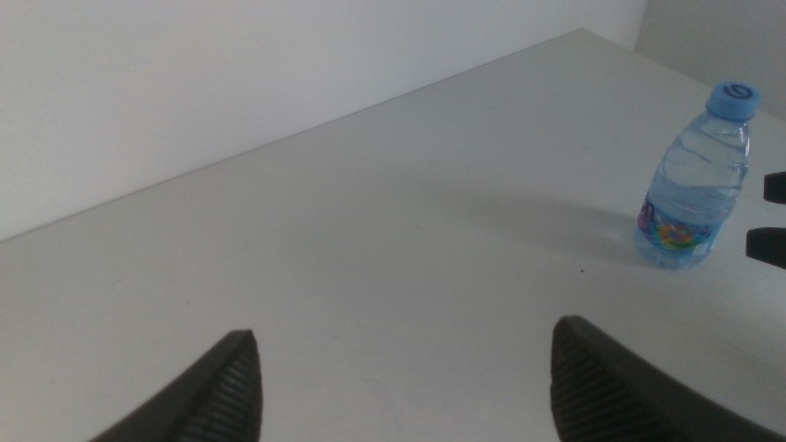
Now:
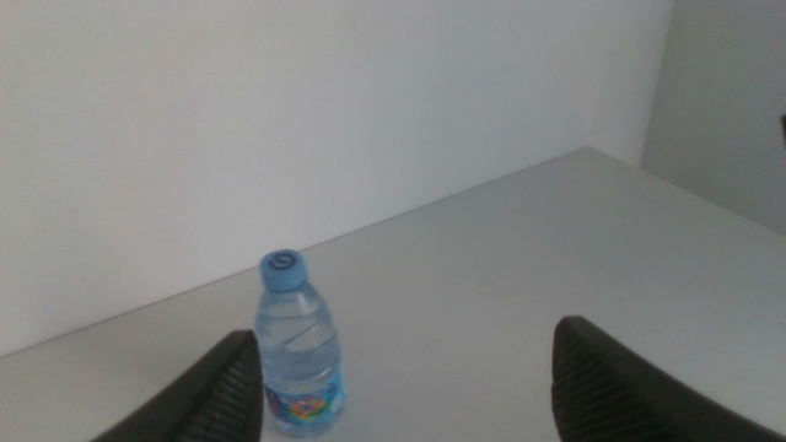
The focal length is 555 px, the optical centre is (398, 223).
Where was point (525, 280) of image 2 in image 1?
[509, 167]
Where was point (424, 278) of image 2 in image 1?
[407, 166]
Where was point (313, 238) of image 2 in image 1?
[292, 128]
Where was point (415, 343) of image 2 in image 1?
[398, 229]
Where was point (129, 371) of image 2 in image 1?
[109, 261]
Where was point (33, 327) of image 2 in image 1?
[7, 219]
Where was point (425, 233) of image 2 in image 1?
[408, 122]
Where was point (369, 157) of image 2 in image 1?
[347, 39]
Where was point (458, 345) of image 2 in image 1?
[441, 231]
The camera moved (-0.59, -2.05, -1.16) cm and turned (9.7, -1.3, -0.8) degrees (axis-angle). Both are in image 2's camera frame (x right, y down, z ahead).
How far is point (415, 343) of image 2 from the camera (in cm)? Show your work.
Same point in image 1: (398, 229)
Lens distortion: small
Without the rotation = (398, 229) rotated by (-9.7, 1.3, 0.8) degrees = (410, 324)
Shift in y = 324 - 343 = -19 px
Pixels from centre = 324 - 223 = 101 px
Depth = (focal length * move down - pixels from centre * move ahead) / shift = (555 * (-2.05) - 101 * (-1.16)) / (-19) = (-1137.75 - (-117.16)) / (-19) = -1020.59 / (-19) = 53.7 cm
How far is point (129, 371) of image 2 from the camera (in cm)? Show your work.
Same point in image 1: (109, 261)
Lens distortion: small
Without the rotation = (109, 261) rotated by (-9.7, 1.3, 0.8) degrees = (117, 352)
Shift in y = 352 - 371 = -19 px
Pixels from centre = 352 - 223 = 129 px
Depth = (focal length * move down - pixels from centre * move ahead) / shift = (555 * (-2.05) - 129 * (-1.16)) / (-19) = (-1137.75 - (-149.64)) / (-19) = -988.11 / (-19) = 52.0 cm
